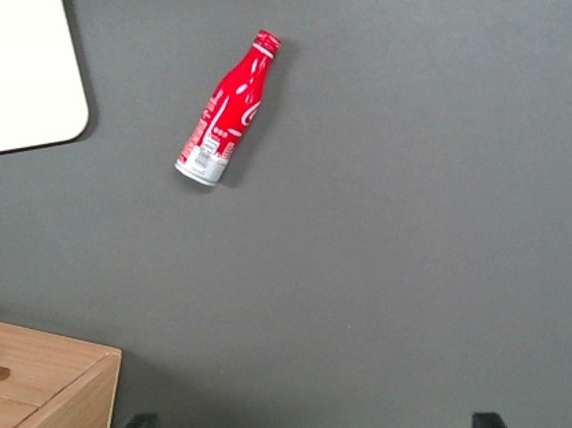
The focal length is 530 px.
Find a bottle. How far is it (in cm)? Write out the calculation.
Pixel: (235, 100)
Edges: (193, 177), (271, 34)
Apparent size = √((271 − 193)² + (177 − 34)²) = 163 px
Actual size ≈ 18.8 cm
Distance = focal length × actual size ÷ apparent size = 530 × 18.8 ÷ 163 = 61.1 cm
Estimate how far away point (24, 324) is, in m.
0.687
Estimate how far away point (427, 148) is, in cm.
66.4
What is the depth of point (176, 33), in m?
0.632
